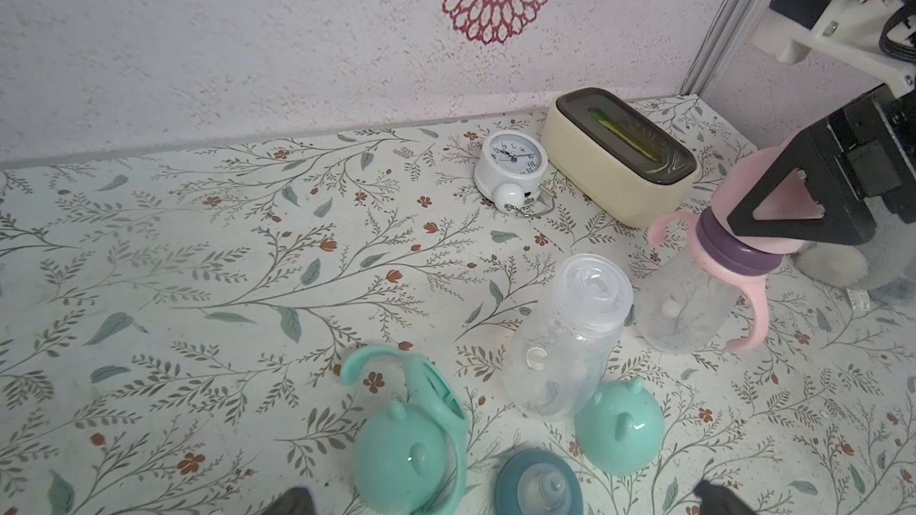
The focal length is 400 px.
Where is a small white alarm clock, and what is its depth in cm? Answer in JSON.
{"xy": [515, 160], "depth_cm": 47.2}
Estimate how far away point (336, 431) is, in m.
0.30
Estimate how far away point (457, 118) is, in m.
0.61
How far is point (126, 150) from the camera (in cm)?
44.3
